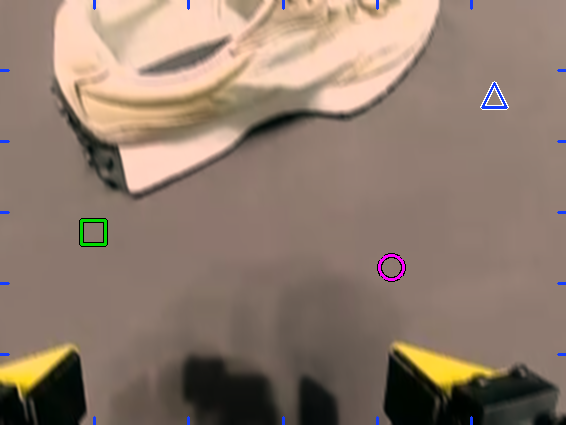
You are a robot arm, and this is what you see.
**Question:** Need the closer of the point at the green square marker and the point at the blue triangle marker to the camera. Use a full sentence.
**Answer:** In this photo, of the point at the green square marker and the point at the blue triangle marker, the one closer to the camera is the point at the green square marker.

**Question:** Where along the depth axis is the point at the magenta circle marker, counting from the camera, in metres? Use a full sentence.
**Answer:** The point at the magenta circle marker sits 0.255 metres from the camera.

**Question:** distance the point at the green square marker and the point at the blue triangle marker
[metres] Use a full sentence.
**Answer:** The point at the blue triangle marker lies at a distance from the point at the green square marker of about 0.315 metres.

